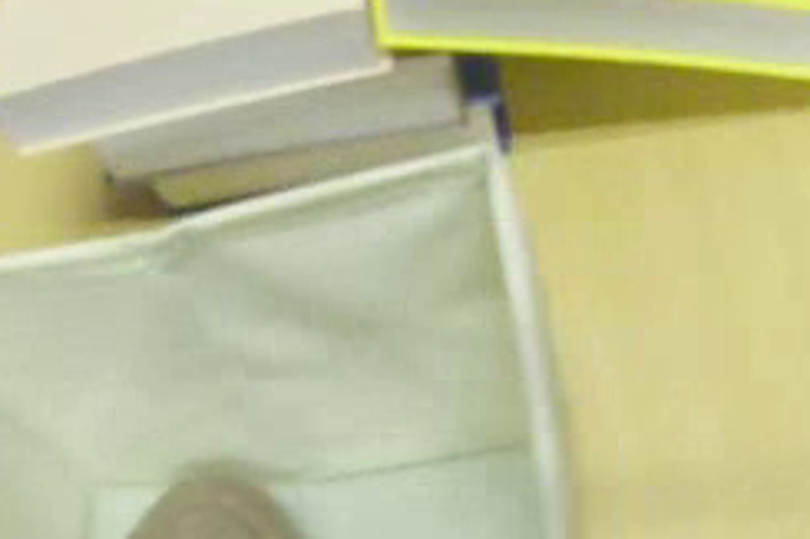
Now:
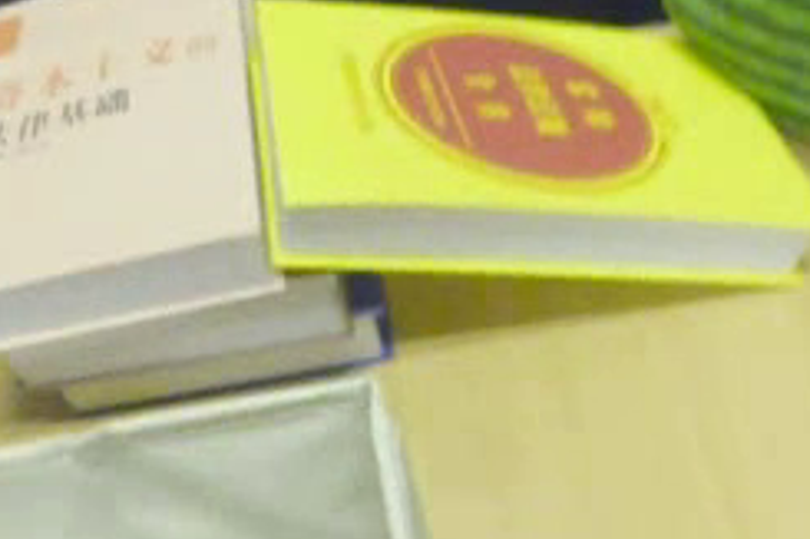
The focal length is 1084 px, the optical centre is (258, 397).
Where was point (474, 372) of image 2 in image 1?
[598, 169]
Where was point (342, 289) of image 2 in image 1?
[455, 73]
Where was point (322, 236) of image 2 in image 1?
[432, 14]
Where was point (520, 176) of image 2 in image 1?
out of view
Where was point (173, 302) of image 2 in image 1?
[273, 90]
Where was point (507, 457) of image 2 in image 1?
[634, 263]
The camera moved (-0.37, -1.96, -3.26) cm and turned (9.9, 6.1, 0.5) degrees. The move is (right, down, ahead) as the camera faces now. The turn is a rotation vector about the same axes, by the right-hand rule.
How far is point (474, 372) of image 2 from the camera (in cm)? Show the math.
Match in image 1: (598, 169)
Lens distortion: too large to triangulate
Estimated depth ~ 50.4 cm
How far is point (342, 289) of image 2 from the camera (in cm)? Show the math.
Match in image 1: (455, 73)
Lens distortion: too large to triangulate
Estimated depth ~ 47.8 cm
